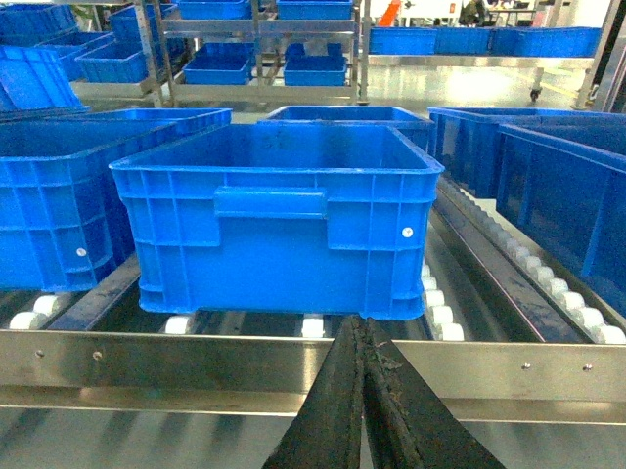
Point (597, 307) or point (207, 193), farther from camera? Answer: point (597, 307)
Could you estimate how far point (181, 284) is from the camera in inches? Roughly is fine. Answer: 16 inches
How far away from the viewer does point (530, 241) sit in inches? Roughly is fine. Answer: 28 inches
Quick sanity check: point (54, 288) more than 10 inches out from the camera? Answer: yes
